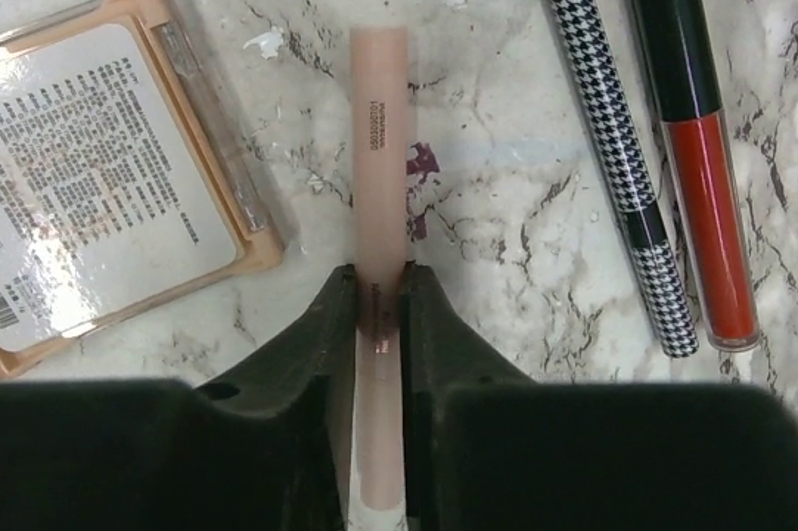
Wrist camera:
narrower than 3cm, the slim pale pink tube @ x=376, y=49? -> yes
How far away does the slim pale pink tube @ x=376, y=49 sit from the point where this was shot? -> 12.5cm
